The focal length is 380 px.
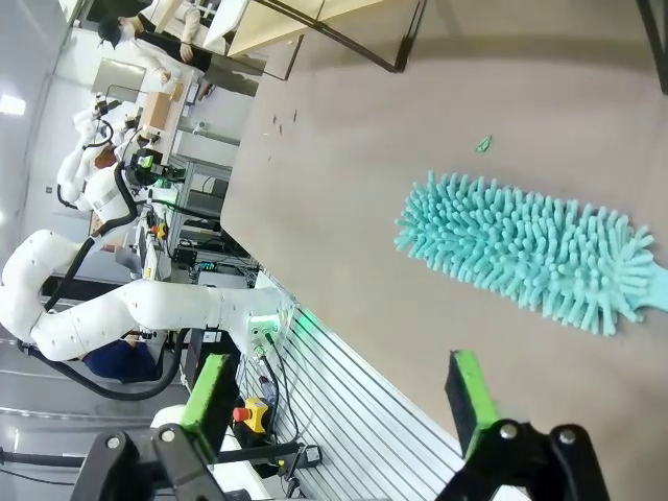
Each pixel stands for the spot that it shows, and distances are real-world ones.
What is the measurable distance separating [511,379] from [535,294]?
92 millimetres

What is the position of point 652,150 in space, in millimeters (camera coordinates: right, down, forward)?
(294, -100, 248)

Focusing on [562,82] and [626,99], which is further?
[562,82]

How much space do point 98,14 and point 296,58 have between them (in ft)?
16.260

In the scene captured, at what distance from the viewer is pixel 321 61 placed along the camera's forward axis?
0.722 meters

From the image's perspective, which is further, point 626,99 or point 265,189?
point 265,189

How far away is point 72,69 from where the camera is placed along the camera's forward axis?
3.701 meters

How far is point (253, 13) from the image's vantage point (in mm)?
688

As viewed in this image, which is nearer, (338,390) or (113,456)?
(113,456)

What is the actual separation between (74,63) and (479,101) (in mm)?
5452

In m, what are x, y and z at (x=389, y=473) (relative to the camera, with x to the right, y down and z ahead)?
(0.105, 0.403, 0.628)

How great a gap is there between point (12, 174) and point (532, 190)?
508.3 cm

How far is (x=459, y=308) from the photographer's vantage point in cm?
41.4

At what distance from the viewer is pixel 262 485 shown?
811 millimetres

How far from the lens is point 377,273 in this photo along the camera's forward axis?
0.529m

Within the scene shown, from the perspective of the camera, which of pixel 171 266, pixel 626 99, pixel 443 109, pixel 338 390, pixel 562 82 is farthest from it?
pixel 171 266

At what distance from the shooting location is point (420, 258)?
466mm

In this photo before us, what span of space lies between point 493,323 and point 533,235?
104 mm

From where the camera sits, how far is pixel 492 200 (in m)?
0.381

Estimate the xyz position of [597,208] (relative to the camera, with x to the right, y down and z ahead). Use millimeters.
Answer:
(250, -48, 296)

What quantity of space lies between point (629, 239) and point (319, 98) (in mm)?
612

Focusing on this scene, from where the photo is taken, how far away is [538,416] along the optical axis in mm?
316

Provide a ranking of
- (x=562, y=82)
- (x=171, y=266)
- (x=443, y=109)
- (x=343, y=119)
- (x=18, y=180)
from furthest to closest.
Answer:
(x=18, y=180), (x=171, y=266), (x=343, y=119), (x=443, y=109), (x=562, y=82)
